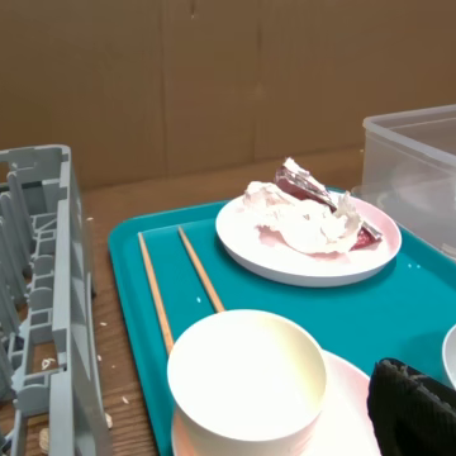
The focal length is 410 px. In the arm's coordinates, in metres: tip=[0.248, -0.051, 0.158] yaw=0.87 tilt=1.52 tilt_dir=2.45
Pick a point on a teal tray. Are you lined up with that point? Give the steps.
Teal tray: pixel (378, 318)
Spot straight below the gripper: below the picture
Gap right in the picture ≈ 0.160 m
Gap up in the picture ≈ 0.194 m
Picture right, in the arm's axes = (cos(yaw), sin(yaw)) = (cos(0.87), sin(0.87)) = (0.645, 0.764)
Picture up, in the arm's axes = (-sin(yaw), cos(yaw)) = (-0.764, 0.645)
Move = gap right × picture right + gap up × picture up = 0.160 × (0.645, 0.764) + 0.194 × (-0.764, 0.645) = (-0.045, 0.247) m
New position = tip + move = (0.248, -0.051) + (-0.045, 0.247) = (0.203, 0.196) m
Length of the move = √((-0.045)² + 0.247²) = 0.251 m
Lined up (within 0.02 m)? 0.251 ≥ 0.02, so no
